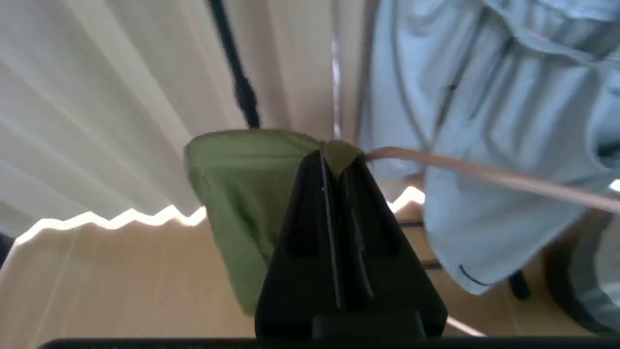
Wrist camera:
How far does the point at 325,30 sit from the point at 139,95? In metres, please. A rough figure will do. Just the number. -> 0.47
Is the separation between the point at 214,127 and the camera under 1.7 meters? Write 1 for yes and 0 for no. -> 1
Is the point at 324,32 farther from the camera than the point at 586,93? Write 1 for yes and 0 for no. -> 1
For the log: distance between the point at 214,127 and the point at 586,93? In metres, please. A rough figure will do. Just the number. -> 0.77
